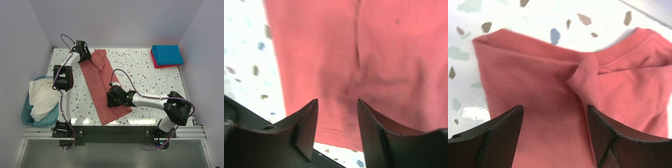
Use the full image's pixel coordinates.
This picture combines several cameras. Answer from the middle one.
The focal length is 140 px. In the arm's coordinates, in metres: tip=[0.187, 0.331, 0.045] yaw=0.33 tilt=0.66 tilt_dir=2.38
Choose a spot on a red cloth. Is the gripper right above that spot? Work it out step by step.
Red cloth: at (371, 49)
Going straight down, the gripper lands at: (347, 91)
Error right in the picture ≈ 0.028 m
Error up in the picture ≈ 0.055 m
Picture right, in the arm's axes = (cos(yaw), sin(yaw)) = (cos(0.33), sin(0.33)) = (0.946, 0.324)
Picture up, in the arm's axes = (-sin(yaw), cos(yaw)) = (-0.324, 0.946)
Move = error right × picture right + error up × picture up = 0.028 × (0.946, 0.324) + 0.055 × (-0.324, 0.946) = (0.009, 0.061) m
New position = tip + move = (0.187, 0.331) + (0.009, 0.061) = (0.196, 0.392) m
Length of the move = √(0.009² + 0.061²) = 0.062 m
Lined up (within 0.02 m)? 0.062 ≥ 0.02, so no
